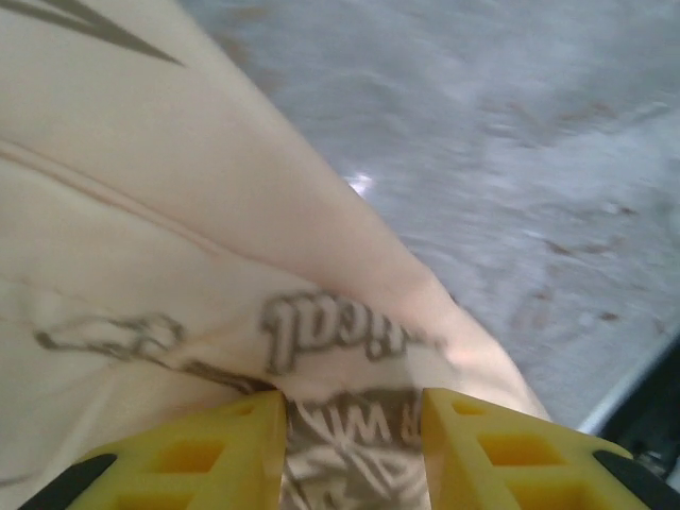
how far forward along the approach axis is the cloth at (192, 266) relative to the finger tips 0.5cm.
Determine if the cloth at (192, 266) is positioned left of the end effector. Yes.
